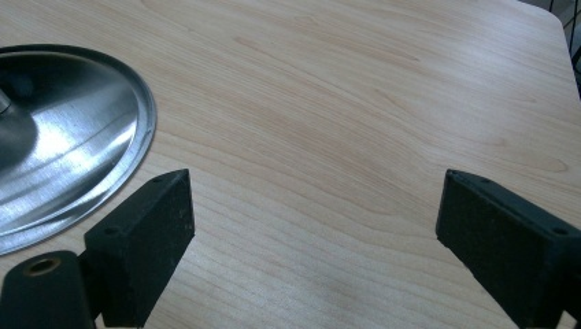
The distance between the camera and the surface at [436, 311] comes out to five inches.
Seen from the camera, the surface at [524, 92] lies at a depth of nine inches.
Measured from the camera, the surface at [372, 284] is five inches away.
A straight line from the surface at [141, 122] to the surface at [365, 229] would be five inches long.
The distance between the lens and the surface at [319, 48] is nine inches.
